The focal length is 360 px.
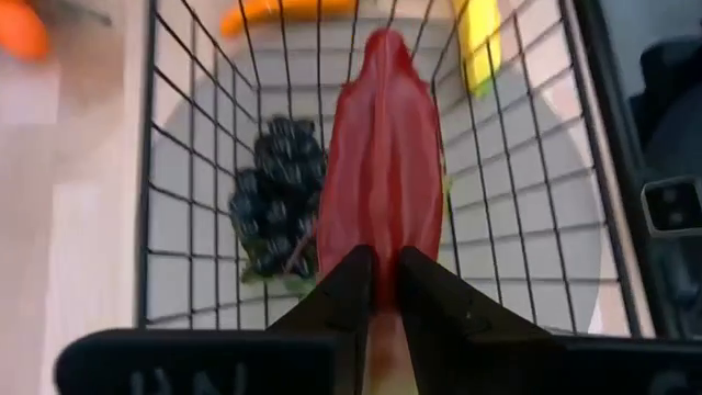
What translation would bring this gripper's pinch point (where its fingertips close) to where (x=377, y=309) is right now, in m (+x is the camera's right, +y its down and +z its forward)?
(-0.004, 0.009, -0.018)

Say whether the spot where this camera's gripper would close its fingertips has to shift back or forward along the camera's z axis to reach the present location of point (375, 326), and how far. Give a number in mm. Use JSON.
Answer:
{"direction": "back", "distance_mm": 20}

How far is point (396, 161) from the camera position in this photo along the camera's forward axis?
0.332ft

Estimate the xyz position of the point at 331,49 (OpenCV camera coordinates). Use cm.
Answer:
(-1.8, -12.0, 28.3)

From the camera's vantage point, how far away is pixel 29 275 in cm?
23.5

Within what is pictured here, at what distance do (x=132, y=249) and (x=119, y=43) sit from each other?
6.37 inches

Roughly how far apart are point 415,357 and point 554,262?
0.733 feet

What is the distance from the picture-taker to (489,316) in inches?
2.50

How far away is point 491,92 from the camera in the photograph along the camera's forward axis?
0.29m

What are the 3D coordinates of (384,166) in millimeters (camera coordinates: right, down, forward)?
(8, -10, 99)

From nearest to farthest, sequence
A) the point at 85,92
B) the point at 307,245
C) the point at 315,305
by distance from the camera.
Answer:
the point at 315,305
the point at 307,245
the point at 85,92

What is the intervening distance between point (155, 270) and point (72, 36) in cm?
19.4

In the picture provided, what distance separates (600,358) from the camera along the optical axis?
0.114ft

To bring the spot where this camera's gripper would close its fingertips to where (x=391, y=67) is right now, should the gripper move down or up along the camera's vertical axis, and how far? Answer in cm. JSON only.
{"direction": "up", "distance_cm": 6.0}

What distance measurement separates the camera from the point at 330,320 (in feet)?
0.20

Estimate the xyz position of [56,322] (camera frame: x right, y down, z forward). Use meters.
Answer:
(-0.195, 0.079, 0.230)

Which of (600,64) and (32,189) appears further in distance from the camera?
(600,64)

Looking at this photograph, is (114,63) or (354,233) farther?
(114,63)

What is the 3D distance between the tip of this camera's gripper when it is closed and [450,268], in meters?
0.16

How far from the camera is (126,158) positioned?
25.6cm

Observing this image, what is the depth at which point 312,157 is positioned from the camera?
22.2 cm

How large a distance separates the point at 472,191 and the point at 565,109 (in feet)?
0.38

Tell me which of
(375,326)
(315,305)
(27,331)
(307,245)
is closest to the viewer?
(315,305)

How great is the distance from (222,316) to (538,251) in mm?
231

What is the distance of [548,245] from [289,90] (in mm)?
230

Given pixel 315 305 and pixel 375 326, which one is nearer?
pixel 315 305

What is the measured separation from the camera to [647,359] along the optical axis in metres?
0.04
